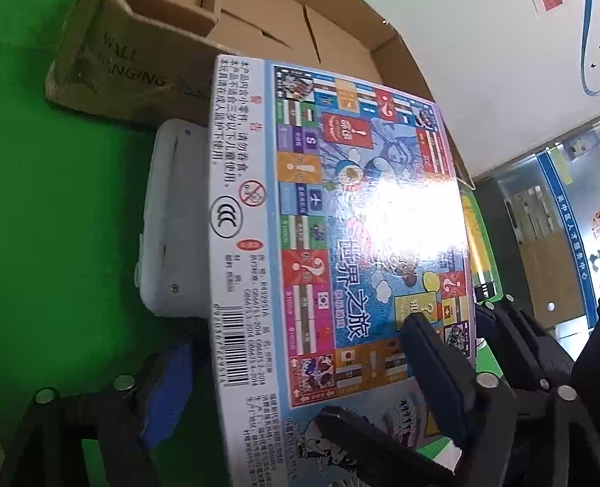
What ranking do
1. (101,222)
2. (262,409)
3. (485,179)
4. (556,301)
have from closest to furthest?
(262,409), (101,222), (556,301), (485,179)

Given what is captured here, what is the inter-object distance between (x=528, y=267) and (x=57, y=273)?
296.6 centimetres

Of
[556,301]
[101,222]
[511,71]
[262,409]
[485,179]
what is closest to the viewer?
[262,409]

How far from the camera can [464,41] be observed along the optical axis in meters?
0.989

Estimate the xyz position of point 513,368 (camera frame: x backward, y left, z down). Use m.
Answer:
(-0.162, -0.149, 0.090)

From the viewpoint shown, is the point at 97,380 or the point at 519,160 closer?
the point at 97,380

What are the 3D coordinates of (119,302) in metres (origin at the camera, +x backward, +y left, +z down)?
(-0.139, 0.095, 0.032)

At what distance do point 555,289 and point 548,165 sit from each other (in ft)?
3.626

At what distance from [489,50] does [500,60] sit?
0.126 meters

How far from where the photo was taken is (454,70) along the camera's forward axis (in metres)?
1.183

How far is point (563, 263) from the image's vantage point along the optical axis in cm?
188.8

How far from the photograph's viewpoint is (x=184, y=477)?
0.400ft

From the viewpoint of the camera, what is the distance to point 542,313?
1994mm

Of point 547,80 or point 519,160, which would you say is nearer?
point 547,80

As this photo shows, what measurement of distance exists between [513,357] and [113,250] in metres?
0.264

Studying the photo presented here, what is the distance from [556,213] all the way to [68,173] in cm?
299.7

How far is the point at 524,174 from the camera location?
219.5 centimetres

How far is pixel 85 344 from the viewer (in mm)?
119

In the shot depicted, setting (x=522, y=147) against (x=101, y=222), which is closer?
(x=101, y=222)

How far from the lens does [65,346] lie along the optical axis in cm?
11.1

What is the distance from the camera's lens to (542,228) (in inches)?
81.46

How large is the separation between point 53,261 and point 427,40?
4.576ft

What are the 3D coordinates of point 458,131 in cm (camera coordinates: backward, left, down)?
(-175.7, -107.0, -74.5)
